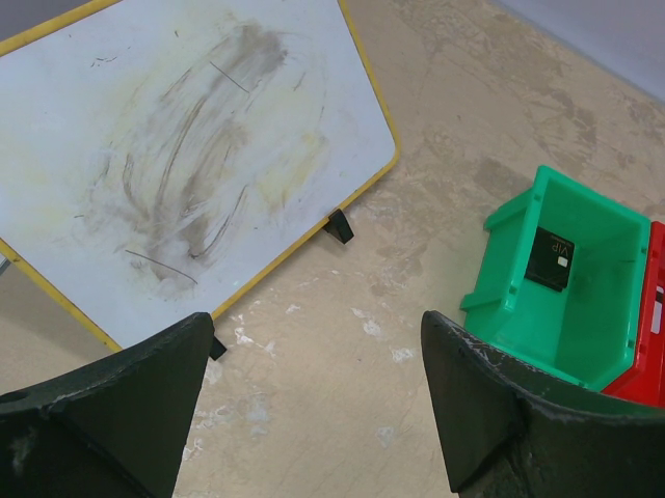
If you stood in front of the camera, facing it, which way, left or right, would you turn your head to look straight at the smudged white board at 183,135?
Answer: right
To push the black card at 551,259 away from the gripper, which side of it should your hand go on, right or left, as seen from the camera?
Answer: left
